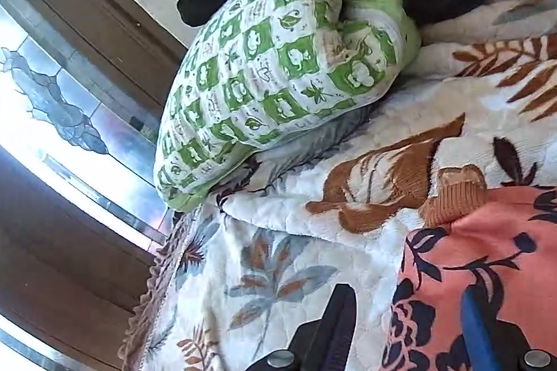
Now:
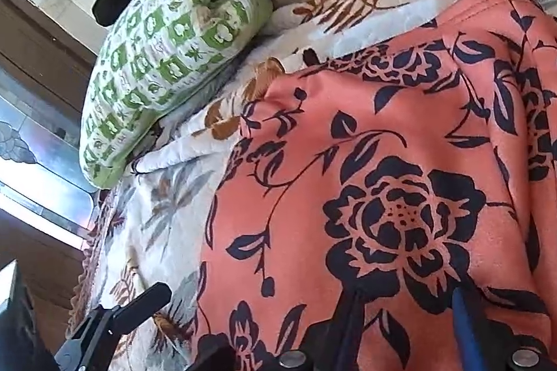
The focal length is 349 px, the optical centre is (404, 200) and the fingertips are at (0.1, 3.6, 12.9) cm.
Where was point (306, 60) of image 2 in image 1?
[501, 158]
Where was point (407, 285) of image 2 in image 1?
out of view
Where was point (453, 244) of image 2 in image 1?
out of view
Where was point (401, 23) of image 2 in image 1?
out of view
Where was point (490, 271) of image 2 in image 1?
out of view
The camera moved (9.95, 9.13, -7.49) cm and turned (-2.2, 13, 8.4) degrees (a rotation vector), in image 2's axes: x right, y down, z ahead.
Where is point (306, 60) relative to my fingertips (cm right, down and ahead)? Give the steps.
Match in image 1: (501, 158)
Lens distortion: too large to triangulate
Depth by eye ≈ 30.3 cm
Right of the camera ≈ -9.3 cm
Down from the camera ≈ -13.4 cm
Offset = (right, down, depth) − fingertips = (-9.3, -13.4, 30.3) − (0.1, 3.6, 12.9) = (-9.4, -17.0, 17.4) cm
Between the fingers? no
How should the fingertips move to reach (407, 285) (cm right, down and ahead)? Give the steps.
Match in image 1: out of view, so can't triangulate
Depth by eye ≈ 13.1 cm
Right of the camera = (x − centre x) × depth ÷ focal length = (407 − 404) × 13.1 ÷ 349 = 0.1 cm
Down from the camera = (y − centre y) × depth ÷ focal length = (285 − 200) × 13.1 ÷ 349 = 3.2 cm
Offset = (right, down, depth) − fingertips = (0.1, 3.2, 13.1) − (0.1, 3.6, 12.9) = (0.0, -0.4, 0.2) cm
Between the fingers? yes
